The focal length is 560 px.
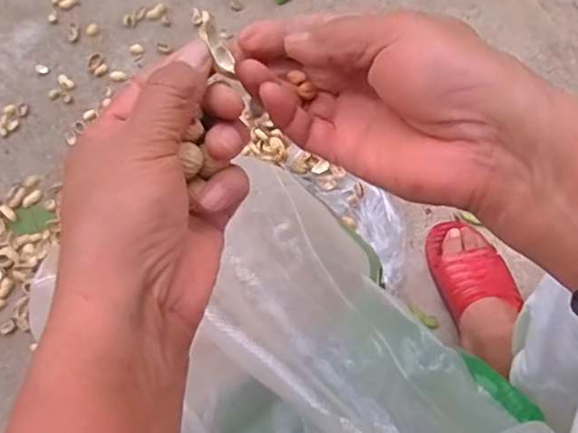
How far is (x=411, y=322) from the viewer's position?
0.375 metres

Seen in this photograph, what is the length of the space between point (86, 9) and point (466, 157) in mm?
852

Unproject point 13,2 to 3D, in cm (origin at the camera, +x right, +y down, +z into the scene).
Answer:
(-45.5, -35.4, 91.2)

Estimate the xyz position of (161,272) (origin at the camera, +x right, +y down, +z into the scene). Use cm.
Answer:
(-4.8, 2.1, 21.0)

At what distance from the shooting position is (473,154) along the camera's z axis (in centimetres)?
21.9

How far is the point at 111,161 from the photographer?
21.1cm

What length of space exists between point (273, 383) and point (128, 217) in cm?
21.7

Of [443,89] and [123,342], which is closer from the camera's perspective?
[123,342]

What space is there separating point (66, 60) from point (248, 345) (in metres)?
0.664

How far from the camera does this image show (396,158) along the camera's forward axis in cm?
24.5

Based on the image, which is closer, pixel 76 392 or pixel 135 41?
pixel 76 392

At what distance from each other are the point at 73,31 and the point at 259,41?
718 millimetres

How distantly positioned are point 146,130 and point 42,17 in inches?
32.28

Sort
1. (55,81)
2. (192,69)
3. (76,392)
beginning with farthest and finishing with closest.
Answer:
(55,81)
(192,69)
(76,392)

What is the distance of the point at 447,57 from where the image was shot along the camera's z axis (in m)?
0.219

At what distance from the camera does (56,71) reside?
86.2 cm

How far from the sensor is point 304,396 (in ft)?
1.197

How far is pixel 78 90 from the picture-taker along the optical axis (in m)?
0.849

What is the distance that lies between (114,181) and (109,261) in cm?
3.1

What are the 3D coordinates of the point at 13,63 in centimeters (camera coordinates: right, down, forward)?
(-43.4, -24.2, 87.2)

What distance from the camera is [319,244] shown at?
43.1cm

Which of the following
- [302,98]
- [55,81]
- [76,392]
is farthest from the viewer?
[55,81]
